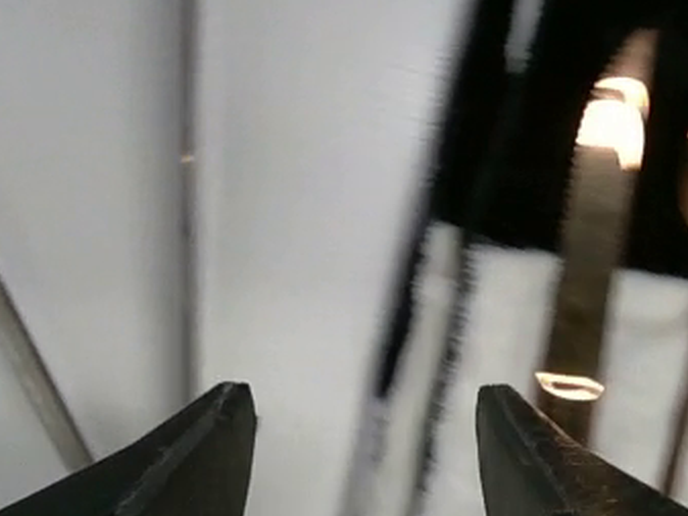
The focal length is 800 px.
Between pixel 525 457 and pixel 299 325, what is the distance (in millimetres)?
140

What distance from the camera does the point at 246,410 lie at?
14.5 centimetres

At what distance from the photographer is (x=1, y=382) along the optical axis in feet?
0.760

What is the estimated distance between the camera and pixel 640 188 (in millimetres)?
231

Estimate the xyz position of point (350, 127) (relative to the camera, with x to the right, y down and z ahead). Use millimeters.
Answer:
(2, -38, 237)

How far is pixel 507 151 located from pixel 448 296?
44mm

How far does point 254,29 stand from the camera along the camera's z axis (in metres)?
0.237

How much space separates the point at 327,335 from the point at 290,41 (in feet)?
0.282

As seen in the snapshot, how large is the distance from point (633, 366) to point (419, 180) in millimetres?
84

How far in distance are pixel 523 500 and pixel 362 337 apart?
5.39 inches

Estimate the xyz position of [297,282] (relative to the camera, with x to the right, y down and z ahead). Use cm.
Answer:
(-1.4, 0.7, 23.6)

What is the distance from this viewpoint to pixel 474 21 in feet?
0.767

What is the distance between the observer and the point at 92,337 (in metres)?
0.233

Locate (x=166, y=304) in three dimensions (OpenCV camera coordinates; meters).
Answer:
(-0.051, 0.014, 0.234)

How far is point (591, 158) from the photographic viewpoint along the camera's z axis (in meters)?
0.229

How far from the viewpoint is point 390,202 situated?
23.6cm

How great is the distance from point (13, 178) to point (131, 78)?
0.144 feet

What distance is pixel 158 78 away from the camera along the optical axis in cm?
23.6
